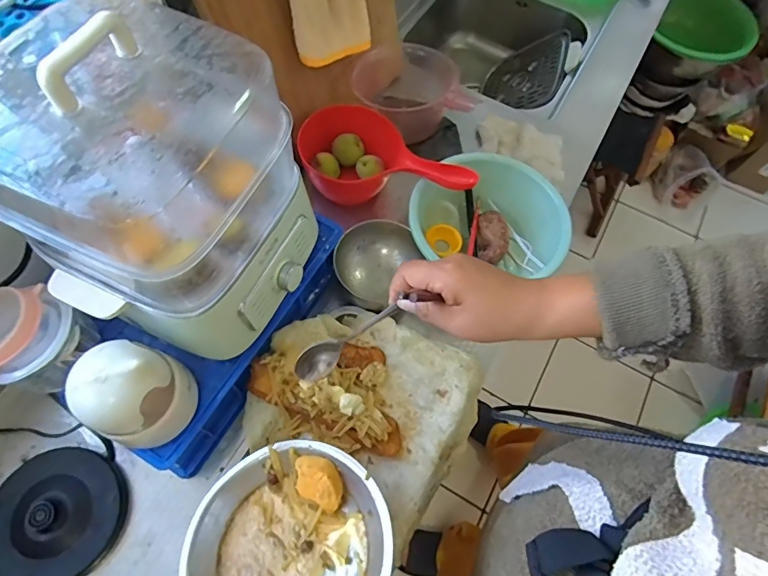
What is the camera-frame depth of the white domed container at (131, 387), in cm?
45.8
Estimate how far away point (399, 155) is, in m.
0.658
